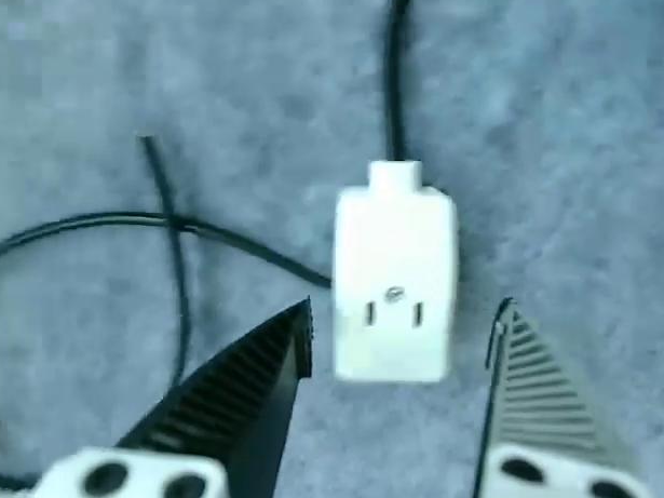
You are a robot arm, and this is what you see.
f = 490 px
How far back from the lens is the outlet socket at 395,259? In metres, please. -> 0.116 m
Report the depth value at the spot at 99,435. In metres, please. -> 0.170 m
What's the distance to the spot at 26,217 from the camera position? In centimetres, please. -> 13.4 cm
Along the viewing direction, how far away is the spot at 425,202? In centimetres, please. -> 11.4 cm
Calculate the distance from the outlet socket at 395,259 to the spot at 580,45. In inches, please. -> 2.5 in
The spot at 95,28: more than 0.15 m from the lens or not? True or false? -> False
